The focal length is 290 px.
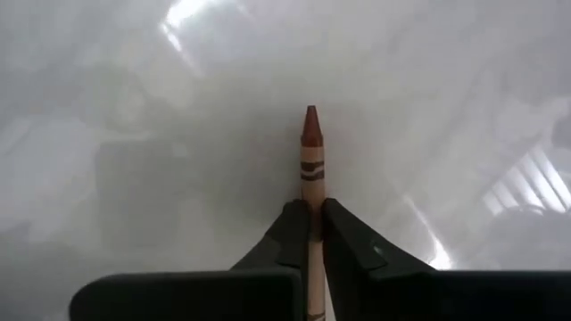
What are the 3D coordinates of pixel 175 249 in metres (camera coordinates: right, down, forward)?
(-0.039, 0.030, 0.099)

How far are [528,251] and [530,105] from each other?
56 millimetres

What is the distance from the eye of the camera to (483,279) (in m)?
0.035

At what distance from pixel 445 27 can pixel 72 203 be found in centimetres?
13.2

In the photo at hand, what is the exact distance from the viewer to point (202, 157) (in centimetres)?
9.3

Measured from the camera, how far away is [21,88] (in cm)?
8.4

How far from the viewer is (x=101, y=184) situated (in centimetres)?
9.2

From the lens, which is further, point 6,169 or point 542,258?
point 542,258

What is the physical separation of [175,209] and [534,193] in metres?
0.128

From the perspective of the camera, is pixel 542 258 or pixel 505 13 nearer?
pixel 505 13

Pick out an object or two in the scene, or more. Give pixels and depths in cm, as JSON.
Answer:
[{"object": "brown-tipped paper-wrapped crayon", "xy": [310, 169], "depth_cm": 9.1}]

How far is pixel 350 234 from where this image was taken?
7.5 cm

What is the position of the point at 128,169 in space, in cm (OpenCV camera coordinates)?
(-5.1, 0.2, 9.2)

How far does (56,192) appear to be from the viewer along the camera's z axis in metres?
0.092

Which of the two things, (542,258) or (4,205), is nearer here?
(4,205)

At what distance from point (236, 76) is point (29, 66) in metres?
0.060

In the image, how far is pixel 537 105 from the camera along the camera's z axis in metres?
0.097

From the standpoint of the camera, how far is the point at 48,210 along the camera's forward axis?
9.3 cm
